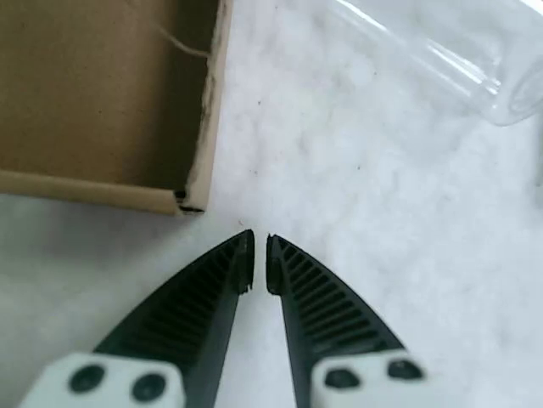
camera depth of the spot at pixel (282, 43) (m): 0.144
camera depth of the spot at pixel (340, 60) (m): 0.145
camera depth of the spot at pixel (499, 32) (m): 0.147
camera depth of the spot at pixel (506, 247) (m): 0.144
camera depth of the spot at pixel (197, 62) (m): 0.143
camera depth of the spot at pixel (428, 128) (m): 0.145
